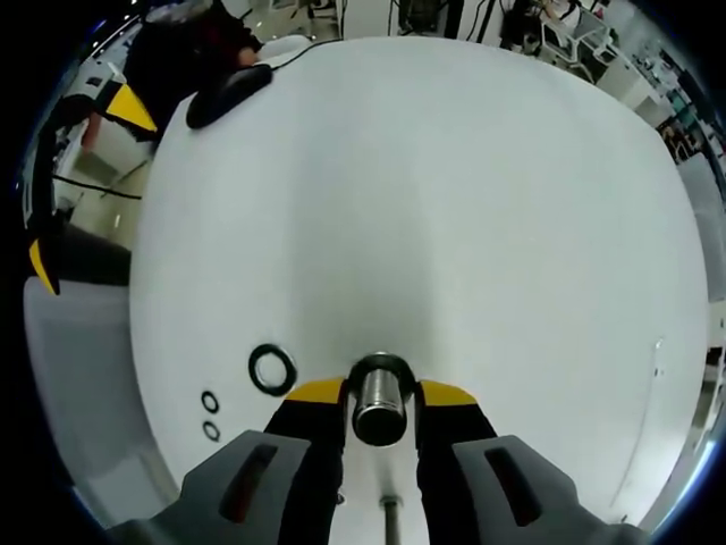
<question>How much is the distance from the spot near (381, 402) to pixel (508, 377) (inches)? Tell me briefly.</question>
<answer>approx 4.1 in</answer>
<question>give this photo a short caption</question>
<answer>gripper at a metal cylinder on a white table</answer>
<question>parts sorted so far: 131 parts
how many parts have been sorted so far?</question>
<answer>131 parts have been sorted so far.</answer>
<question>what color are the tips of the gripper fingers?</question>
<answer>yellow and black</answer>
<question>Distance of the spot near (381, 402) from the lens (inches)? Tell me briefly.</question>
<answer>It's 3.0 in away.</answer>
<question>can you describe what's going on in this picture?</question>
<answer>a gripper is holding or closing around a shiny metal cylinder over a white tabletop. a few dark rings lie on the table to the left, and a cluttered room is visible around the edges of the fisheye view.</answer>
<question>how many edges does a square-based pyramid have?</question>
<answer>a square-based pyramid has 8 edges.</answer>
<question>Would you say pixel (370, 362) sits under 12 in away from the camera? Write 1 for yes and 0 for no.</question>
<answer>1</answer>
